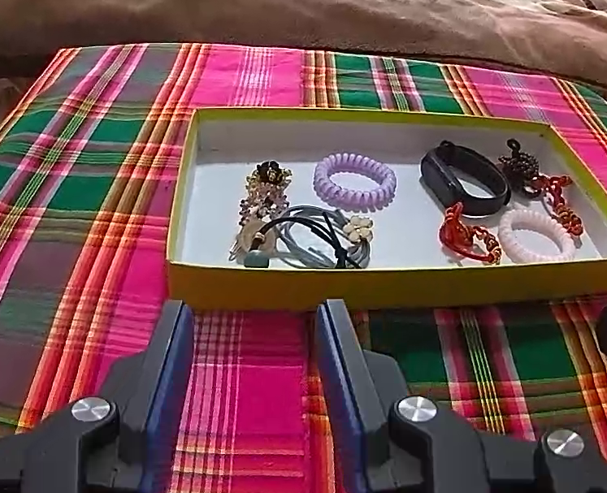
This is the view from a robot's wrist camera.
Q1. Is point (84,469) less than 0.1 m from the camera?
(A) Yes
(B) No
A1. A

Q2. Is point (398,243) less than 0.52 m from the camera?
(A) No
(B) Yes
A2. B

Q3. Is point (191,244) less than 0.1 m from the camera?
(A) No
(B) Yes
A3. A

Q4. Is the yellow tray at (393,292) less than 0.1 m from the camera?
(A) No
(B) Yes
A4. A

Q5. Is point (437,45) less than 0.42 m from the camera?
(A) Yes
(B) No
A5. B

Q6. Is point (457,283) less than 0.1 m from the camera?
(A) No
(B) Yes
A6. A

